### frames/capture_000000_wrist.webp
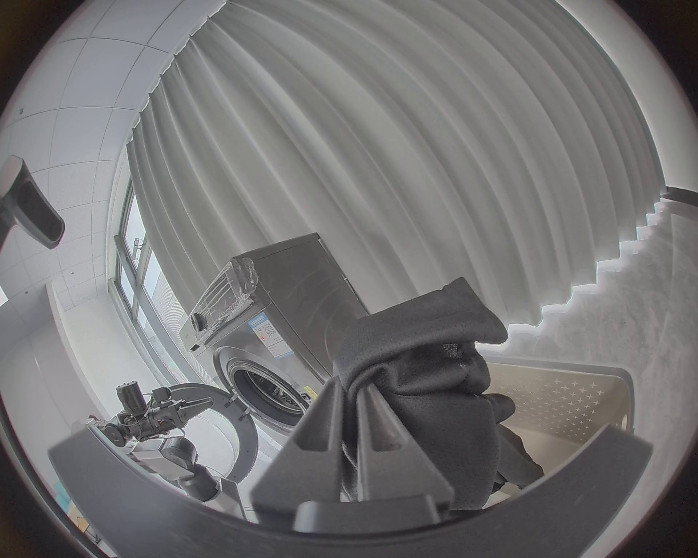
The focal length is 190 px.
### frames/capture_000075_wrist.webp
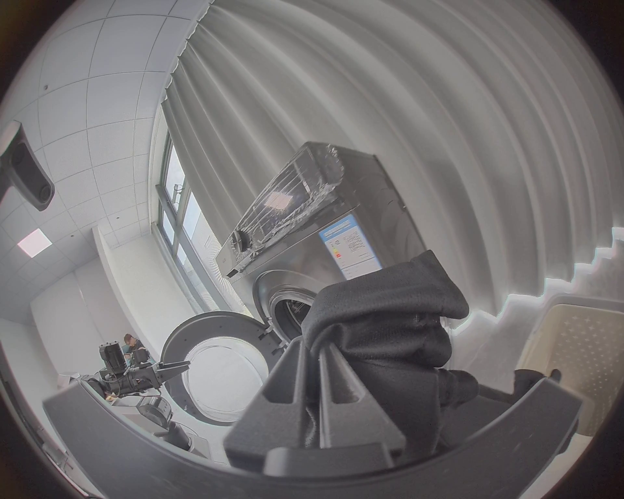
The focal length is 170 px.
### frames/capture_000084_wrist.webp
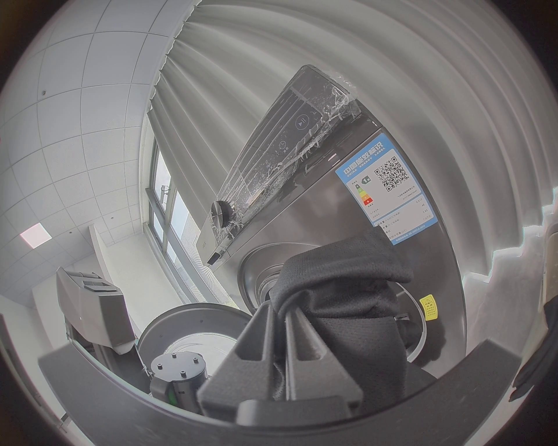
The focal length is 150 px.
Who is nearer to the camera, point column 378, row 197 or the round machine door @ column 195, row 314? point column 378, row 197
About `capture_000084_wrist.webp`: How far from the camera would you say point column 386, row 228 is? 148 mm
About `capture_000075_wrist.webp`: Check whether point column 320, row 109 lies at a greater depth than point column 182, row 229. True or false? false
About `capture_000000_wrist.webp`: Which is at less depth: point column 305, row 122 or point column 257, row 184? point column 305, row 122
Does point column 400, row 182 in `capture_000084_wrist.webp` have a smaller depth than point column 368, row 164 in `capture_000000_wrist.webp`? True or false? true
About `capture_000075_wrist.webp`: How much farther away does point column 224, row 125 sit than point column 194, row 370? 420 mm
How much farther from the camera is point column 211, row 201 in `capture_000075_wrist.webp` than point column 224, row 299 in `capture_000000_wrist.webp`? 736 mm
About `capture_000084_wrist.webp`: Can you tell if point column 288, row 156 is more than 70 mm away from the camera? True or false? true
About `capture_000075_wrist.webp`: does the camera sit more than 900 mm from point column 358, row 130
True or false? false
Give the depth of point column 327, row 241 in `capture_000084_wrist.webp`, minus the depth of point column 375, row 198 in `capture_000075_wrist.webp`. -115 mm
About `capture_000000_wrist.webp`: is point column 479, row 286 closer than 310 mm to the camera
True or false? false
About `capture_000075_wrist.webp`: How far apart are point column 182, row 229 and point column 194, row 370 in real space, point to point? 2765 mm
